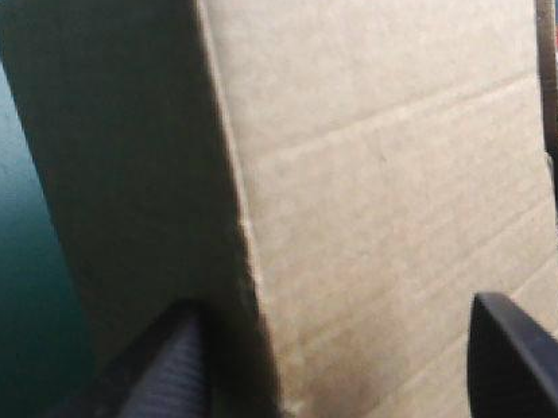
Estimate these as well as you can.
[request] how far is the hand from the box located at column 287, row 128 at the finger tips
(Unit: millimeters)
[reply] Approx. 41 millimeters
